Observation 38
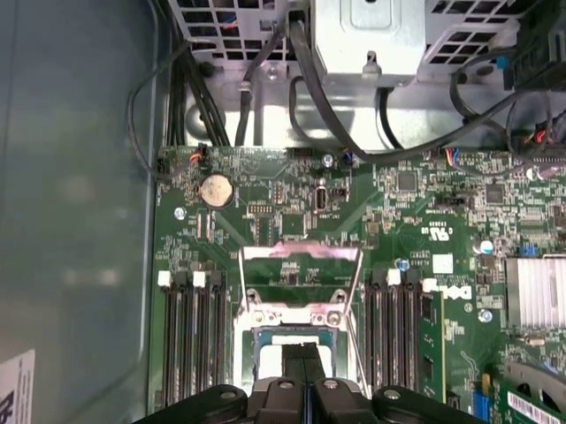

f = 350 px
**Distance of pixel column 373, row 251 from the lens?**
8.8 in

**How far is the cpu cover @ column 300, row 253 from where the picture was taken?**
8.8 in

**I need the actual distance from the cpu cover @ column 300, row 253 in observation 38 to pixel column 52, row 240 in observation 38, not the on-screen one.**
5.4 in

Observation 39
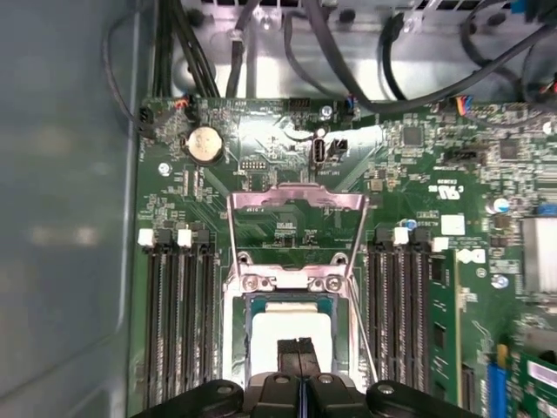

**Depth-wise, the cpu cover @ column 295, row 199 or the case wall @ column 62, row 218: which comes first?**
the case wall

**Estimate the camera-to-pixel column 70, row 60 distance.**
5.5 in

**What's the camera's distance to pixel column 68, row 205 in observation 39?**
5.5 in

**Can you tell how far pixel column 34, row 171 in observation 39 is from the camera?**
4.7 in

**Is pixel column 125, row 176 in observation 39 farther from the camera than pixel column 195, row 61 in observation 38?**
no

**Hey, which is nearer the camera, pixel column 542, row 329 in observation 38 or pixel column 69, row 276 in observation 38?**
pixel column 69, row 276 in observation 38

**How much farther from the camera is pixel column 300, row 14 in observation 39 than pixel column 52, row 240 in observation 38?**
3.7 in

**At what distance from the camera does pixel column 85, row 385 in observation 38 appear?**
5.9 in

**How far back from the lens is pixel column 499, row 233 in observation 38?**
8.9 in

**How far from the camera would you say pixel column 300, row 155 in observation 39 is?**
8.0 in

